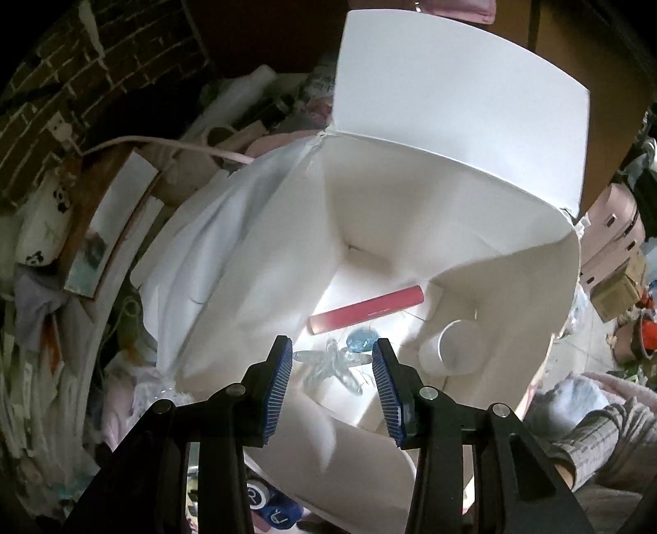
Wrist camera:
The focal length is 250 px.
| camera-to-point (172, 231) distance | 19.0cm |
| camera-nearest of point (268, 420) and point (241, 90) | Point (268, 420) |
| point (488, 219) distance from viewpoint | 12.4cm |
